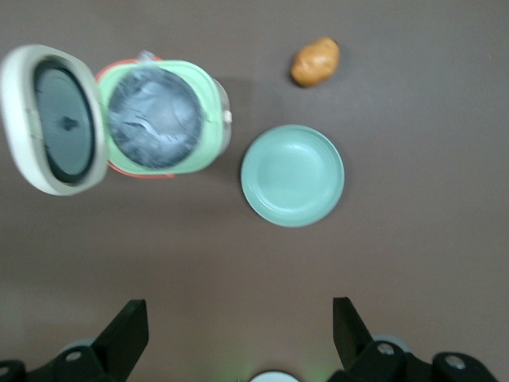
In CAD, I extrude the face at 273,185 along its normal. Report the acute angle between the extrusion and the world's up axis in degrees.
1 deg
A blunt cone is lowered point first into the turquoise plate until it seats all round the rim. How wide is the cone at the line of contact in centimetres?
19 cm
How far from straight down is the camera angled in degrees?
13 deg
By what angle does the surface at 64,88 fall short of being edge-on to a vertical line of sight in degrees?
4 deg
